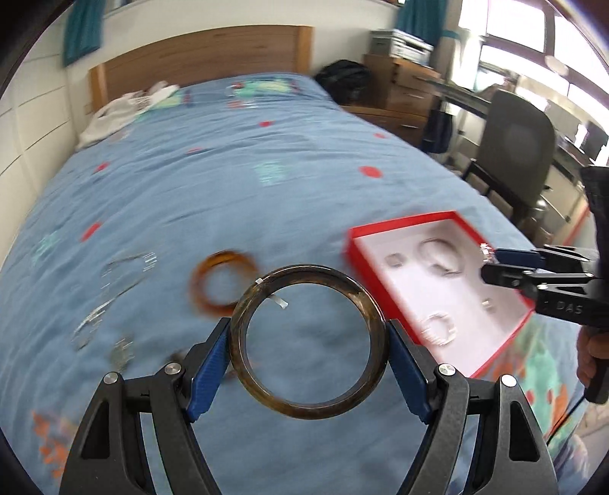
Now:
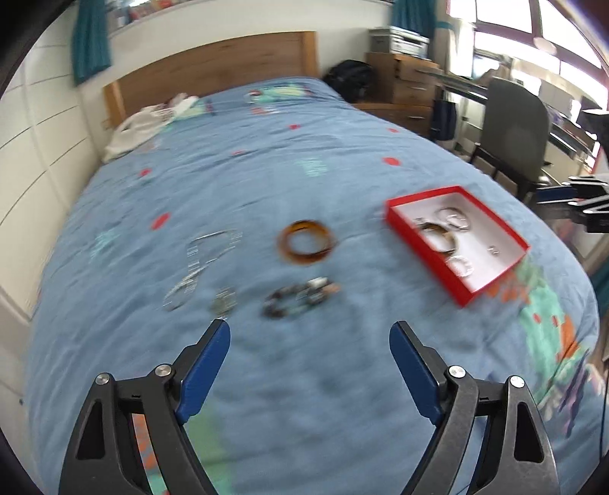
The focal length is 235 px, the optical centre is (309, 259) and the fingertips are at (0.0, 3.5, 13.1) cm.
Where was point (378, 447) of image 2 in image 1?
out of view
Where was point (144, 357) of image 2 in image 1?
[54, 398]
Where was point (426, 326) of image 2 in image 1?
[374, 428]
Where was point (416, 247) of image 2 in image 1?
[380, 302]
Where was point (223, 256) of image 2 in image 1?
[132, 290]
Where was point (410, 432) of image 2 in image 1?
out of view
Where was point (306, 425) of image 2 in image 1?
out of view
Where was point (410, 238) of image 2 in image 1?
[373, 288]
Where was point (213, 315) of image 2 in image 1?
[111, 367]
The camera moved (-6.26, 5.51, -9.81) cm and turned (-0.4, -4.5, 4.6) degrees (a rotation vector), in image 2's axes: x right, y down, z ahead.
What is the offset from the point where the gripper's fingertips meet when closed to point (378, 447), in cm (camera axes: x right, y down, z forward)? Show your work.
In image 1: out of view, so can't triangulate
Depth ≈ 17.0 cm
Right of the camera ≈ 6.9 cm
Down from the camera ≈ 18.7 cm
From the fingertips = (right, down, depth) - fingertips = (6.9, 18.7, 17.0) - (0.0, 3.5, 13.1) = (6.9, 15.2, 3.9) cm
Between the fingers? no
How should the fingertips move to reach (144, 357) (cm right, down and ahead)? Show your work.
In image 1: (54, 398)
Lens distortion: too large to triangulate
Depth ≈ 22.8 cm
Right of the camera ≈ -21.1 cm
Down from the camera ≈ 12.6 cm
From the fingertips = (right, down, depth) - fingertips = (-21.1, 12.6, 22.8) - (0.0, 3.5, 13.1) = (-21.1, 9.1, 9.7) cm
Between the fingers? no
